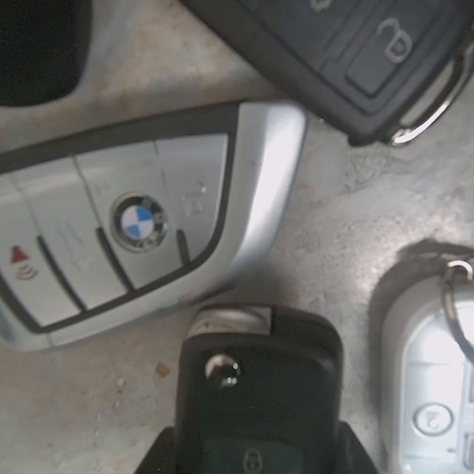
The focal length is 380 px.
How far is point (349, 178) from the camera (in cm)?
7.9
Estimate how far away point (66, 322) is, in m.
0.077
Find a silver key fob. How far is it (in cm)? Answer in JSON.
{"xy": [450, 406], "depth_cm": 8.2}
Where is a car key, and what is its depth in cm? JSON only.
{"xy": [89, 231], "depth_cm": 7.0}
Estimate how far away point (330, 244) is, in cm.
8.3
